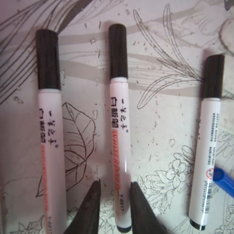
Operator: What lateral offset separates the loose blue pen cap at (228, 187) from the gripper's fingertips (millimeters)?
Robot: Roughly 102 millimeters right for the loose blue pen cap at (228, 187).
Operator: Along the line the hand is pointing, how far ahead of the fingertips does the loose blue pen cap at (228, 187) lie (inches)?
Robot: Approx. 0.6 inches.
